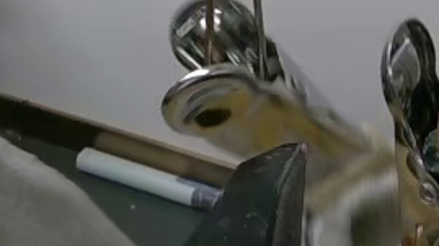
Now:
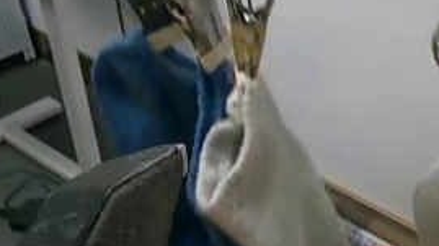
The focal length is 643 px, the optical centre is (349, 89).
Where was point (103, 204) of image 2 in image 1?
on the gripper
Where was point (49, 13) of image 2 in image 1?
out of view
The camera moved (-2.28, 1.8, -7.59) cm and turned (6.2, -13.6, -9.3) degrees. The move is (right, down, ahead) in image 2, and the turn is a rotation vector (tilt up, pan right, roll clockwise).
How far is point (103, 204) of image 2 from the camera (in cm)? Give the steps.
Same point in image 1: it moves with the camera, so can't triangulate
Depth ~ 7.7 cm
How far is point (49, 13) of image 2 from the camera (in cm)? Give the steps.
Same point in image 1: out of view, so can't triangulate
Depth ~ 112.8 cm
